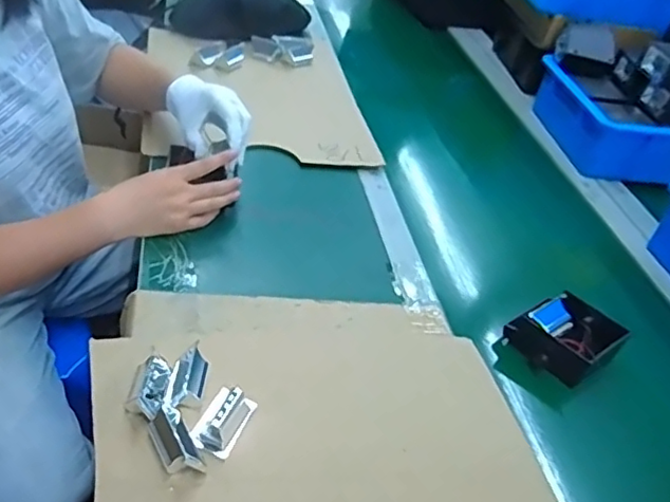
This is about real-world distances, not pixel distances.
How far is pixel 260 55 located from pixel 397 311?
673 mm

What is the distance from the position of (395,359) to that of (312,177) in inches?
13.96

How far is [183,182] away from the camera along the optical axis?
0.728 m

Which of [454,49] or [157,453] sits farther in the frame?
[454,49]

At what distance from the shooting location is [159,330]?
59.9 cm

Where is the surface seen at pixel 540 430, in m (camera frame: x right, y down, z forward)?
(0.351, 0.319, 1.152)

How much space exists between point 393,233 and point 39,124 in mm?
478

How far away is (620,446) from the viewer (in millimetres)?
1038

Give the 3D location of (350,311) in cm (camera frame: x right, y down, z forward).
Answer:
(1.3, 6.8, 69.8)

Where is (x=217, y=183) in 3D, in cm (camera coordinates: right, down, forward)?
(-14.5, -8.0, 76.0)

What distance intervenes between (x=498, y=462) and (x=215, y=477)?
287 millimetres

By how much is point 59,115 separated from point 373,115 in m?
1.085

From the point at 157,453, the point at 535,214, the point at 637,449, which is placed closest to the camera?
the point at 157,453

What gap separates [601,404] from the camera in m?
1.090

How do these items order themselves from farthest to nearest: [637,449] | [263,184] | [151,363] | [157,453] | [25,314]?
[637,449]
[263,184]
[25,314]
[151,363]
[157,453]

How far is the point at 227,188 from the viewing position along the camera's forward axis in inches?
30.32

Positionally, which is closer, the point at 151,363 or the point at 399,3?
the point at 151,363

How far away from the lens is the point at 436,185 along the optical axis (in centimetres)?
158.2

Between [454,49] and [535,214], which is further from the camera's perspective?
[454,49]

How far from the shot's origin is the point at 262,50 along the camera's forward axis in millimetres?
1201

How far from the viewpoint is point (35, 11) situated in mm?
792

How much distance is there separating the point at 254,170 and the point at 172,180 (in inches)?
8.51

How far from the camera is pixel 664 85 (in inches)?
42.77
